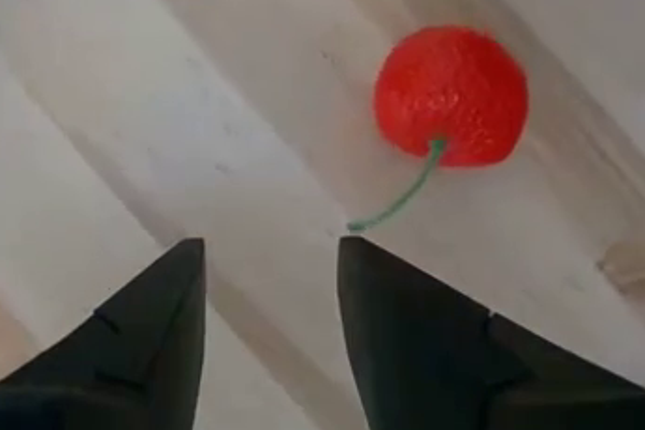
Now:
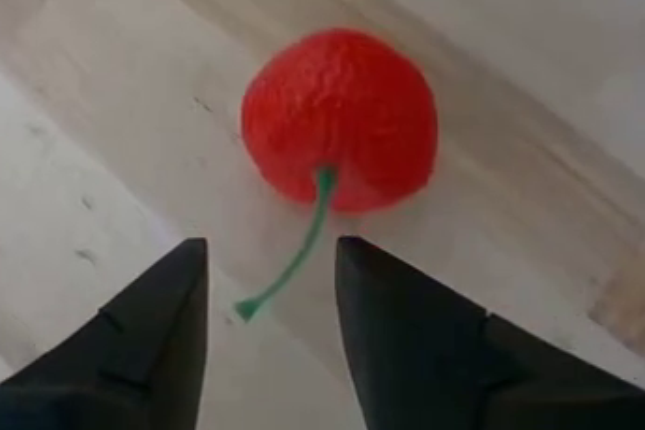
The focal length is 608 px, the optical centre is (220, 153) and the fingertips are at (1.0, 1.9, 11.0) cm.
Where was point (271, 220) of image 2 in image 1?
[378, 162]
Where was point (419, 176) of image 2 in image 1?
[506, 151]
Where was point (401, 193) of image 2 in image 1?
[492, 162]
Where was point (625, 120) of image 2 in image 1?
out of view
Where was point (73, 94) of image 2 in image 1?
[223, 33]
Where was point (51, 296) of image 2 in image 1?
[192, 196]
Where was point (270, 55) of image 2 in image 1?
[396, 32]
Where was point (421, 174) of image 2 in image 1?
[507, 150]
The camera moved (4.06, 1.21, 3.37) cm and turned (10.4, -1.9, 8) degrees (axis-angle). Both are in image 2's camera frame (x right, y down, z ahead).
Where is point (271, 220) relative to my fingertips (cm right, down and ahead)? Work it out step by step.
Same point in image 1: (378, 162)
Lens distortion: small
Corrected for the turn = (378, 162) rotated by (-10.4, 1.9, -8) degrees = (410, 250)
Disparity in x = 410 - 271 = 139 px
Pixels from centre = 410 - 220 = 190 px
Depth = (focal length * move right - pixels from centre * move ahead) / disparity = (608 * 4.06 - 190 * 3.37) / 139 = (2468.48 - 640.3) / 139 = 1828.18 / 139 = 13.2 cm
Right of the camera = (x - centre x) * depth / focal length = (271 - 220) * 13.2 / 608 = 1.1 cm
Down from the camera = (y - centre y) * depth / focal length = (220 - 153) * 13.2 / 608 = 1.5 cm
From the fingertips = (right, down, depth) - fingertips = (1.1, 1.5, 13.2) - (1.0, 1.9, 11.0) = (0.1, -0.4, 2.2) cm
Between the fingers? no
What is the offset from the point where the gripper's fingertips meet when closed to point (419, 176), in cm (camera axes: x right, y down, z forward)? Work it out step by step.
Same point in image 1: (506, 151)
Lens distortion: small
Corrected for the turn = (506, 151) rotated by (-10.4, 1.9, -8) degrees = (539, 220)
Disparity in x = 539 - 419 = 120 px
Pixels from centre = 539 - 220 = 319 px
Depth = (focal length * move right - pixels from centre * move ahead) / disparity = (608 * 4.06 - 319 * 3.37) / 120 = (2468.48 - 1075.03) / 120 = 1393.45 / 120 = 11.6 cm
Right of the camera = (x - centre x) * depth / focal length = (419 - 220) * 11.6 / 608 = 3.8 cm
Down from the camera = (y - centre y) * depth / focal length = (176 - 153) * 11.6 / 608 = 0.4 cm
From the fingertips = (right, down, depth) - fingertips = (3.8, 0.4, 11.6) - (1.0, 1.9, 11.0) = (2.8, -1.5, 0.6) cm
Between the fingers? maybe
